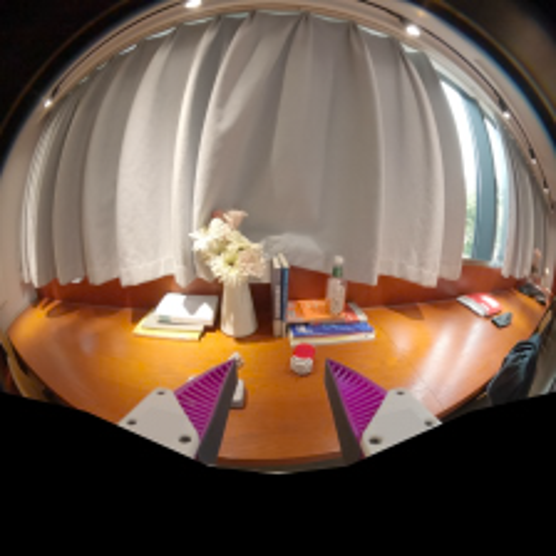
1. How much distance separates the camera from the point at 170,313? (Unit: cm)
68.9 centimeters
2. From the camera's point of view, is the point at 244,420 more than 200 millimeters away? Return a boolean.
True
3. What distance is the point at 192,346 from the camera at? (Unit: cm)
63.4 centimeters
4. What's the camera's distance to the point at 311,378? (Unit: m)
0.518 meters
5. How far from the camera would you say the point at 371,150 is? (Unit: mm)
573 millimeters
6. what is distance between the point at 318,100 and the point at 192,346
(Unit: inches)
38.3 inches
